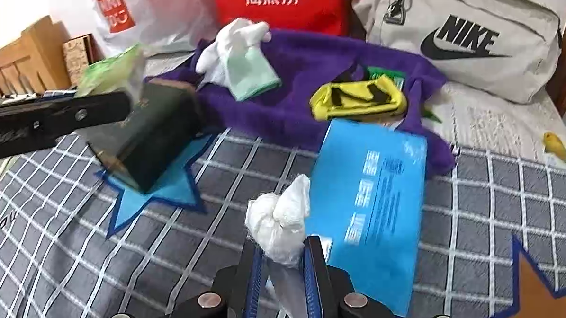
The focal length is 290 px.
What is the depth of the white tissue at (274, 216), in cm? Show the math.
Physical size ≈ 2.4 cm
Opposite edges: (246, 212), (304, 222)
Size in pixels = √((304 − 246)² + (222 − 212)²) = 59 px
Depth = focal length × physical size / size in pixels = 290 × 2.4 / 59 = 11.8 cm
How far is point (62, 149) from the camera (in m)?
0.364
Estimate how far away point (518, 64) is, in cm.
30.6
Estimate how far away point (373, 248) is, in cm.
16.8
